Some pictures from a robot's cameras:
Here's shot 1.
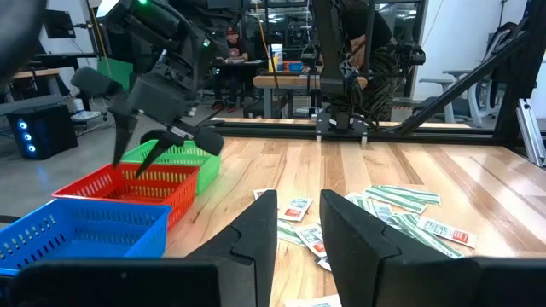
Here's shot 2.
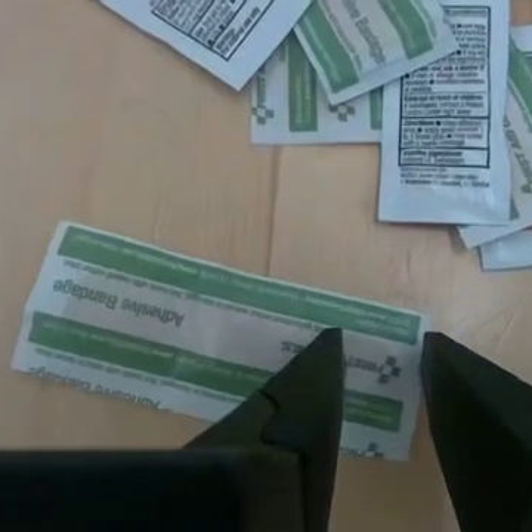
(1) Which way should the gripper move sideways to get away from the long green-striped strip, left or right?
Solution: Right.
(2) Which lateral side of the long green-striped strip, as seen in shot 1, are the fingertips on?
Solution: Left.
